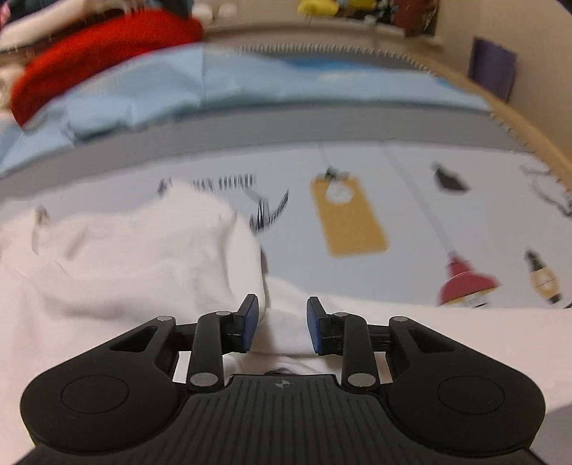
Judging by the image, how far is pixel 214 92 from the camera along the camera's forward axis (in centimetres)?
41.7

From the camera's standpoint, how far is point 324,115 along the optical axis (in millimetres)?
401

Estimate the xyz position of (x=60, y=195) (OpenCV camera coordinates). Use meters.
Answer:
(-0.353, -0.071, 0.309)

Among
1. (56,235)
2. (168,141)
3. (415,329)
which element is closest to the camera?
(415,329)

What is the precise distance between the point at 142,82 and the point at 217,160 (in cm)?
30.6

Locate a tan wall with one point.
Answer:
(536,54)

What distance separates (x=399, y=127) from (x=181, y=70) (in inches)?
15.93

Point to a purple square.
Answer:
[493, 68]

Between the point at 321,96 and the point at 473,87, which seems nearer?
the point at 321,96

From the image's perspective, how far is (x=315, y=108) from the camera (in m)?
0.422

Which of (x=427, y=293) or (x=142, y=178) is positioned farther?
(x=142, y=178)

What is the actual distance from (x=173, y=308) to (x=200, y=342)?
89 mm

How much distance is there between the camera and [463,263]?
0.681 feet

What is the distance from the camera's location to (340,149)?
331mm

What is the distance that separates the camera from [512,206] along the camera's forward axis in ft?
0.840

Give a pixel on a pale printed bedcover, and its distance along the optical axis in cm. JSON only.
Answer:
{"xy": [411, 172], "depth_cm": 29.7}

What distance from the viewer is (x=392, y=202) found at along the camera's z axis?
262mm

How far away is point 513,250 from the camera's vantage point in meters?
0.212

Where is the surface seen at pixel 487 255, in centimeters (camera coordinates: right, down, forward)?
(20.4, 1.6, 21.1)

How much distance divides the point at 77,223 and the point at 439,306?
398 mm
